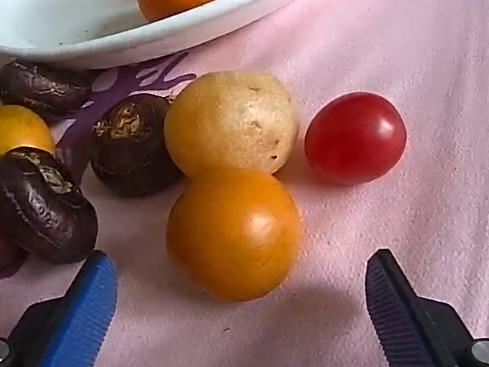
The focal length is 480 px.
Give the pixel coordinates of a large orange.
(233, 233)
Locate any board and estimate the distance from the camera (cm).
No board in view, so I can't say.
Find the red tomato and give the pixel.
(355, 138)
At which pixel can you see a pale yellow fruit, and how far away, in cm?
(233, 125), 14 centimetres
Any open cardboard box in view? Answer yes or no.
no
